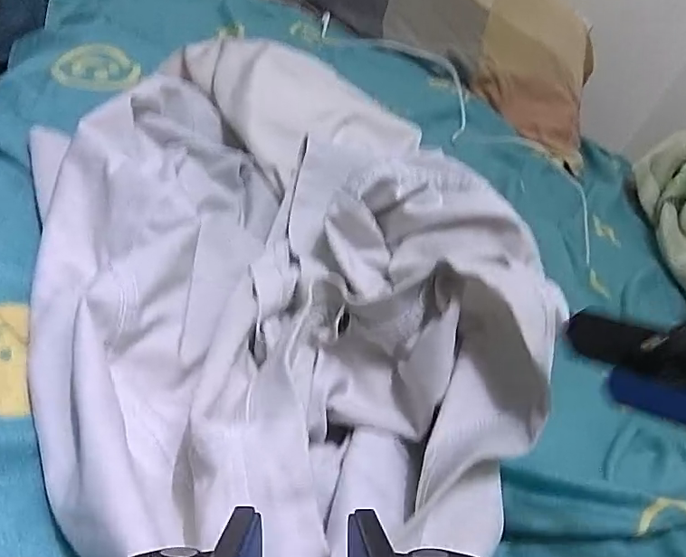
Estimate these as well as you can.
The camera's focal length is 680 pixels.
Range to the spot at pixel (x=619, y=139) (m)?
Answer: Roughly 1.51 m
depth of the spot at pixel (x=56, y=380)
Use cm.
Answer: Roughly 24 cm
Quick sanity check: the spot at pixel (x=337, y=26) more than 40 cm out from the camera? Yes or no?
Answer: Yes
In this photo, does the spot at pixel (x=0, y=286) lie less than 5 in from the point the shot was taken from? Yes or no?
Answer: No
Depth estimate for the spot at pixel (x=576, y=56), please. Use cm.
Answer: Roughly 117 cm
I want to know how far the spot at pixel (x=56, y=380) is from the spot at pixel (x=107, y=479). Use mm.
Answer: Roughly 58 mm
